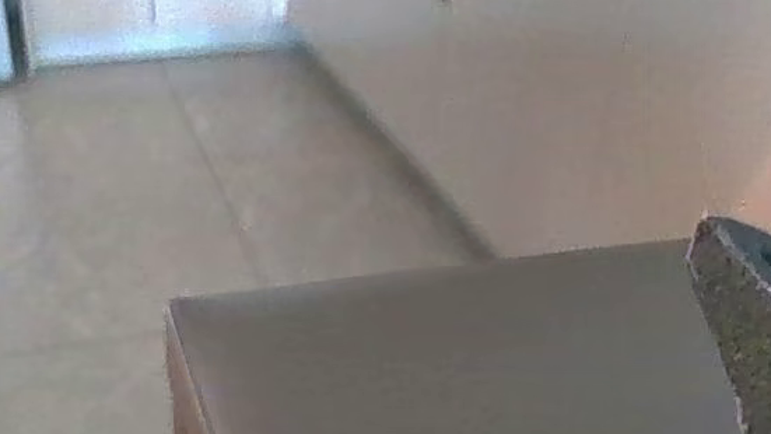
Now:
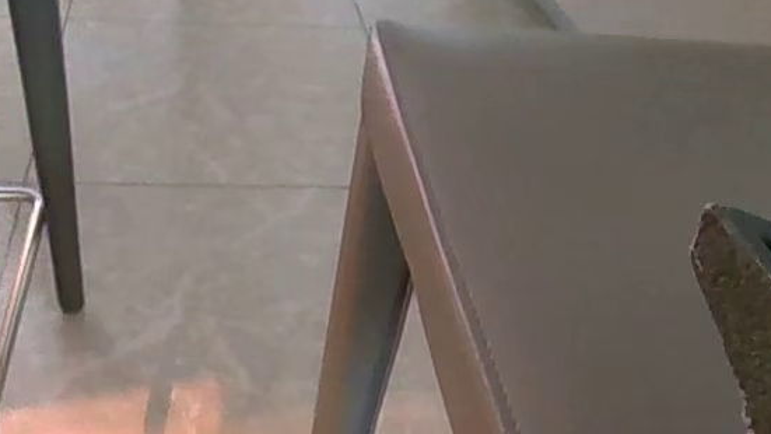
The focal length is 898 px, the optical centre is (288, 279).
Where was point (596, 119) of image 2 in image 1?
[371, 354]
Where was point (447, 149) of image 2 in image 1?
[252, 405]
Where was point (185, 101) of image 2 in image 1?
[41, 260]
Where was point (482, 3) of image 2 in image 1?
[310, 120]
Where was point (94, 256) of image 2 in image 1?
out of view
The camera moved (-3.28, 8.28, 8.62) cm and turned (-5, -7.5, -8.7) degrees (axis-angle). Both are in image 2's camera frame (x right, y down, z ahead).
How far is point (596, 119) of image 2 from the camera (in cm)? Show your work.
Match in image 1: (371, 354)
Lens distortion: small
With the camera's turn undone = (371, 354) rotated by (5, 7.5, 8.7) degrees = (484, 297)
Disparity in y = 297 − 119 = 178 px
Pixels from centre = 297 − 279 = 18 px
Depth = (focal length × move down − pixels from centre × move ahead) ÷ disparity = (898 × 8.28 − 18 × 8.62) ÷ 178 = (7435.44 − 155.16) ÷ 178 = 7280.28 ÷ 178 = 40.9 cm
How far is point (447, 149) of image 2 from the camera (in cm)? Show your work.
Match in image 1: (252, 405)
Lens distortion: small
With the camera's turn undone = (252, 405) rotated by (5, 7.5, 8.7) degrees = (357, 328)
Disparity in y = 328 − 149 = 179 px
Pixels from centre = 328 − 279 = 49 px
Depth = (focal length × move down − pixels from centre × move ahead) ÷ disparity = (898 × 8.28 − 49 × 8.62) ÷ 179 = (7435.44 − 422.38) ÷ 179 = 7013.06 ÷ 179 = 39.2 cm
